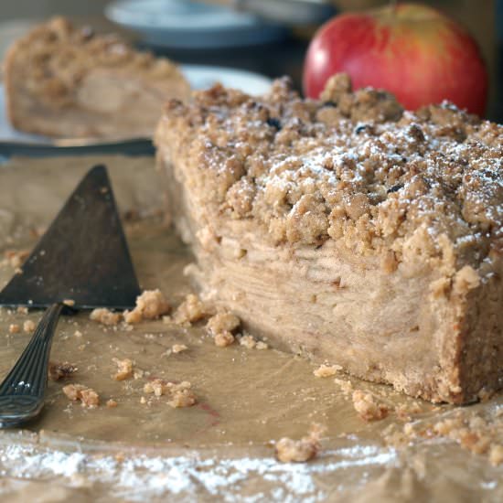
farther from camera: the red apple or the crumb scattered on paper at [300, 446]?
the red apple
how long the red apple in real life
3.1 in
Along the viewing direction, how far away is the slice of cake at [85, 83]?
26.2 in
